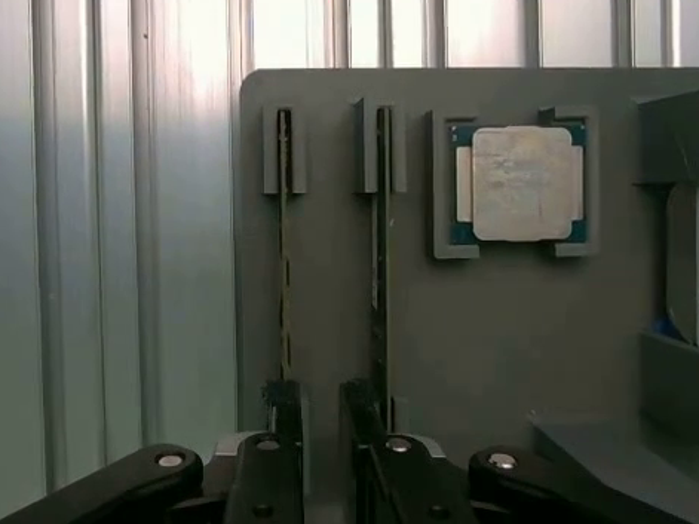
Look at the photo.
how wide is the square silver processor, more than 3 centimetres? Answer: Yep.
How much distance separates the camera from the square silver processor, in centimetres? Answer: 22.0 centimetres.
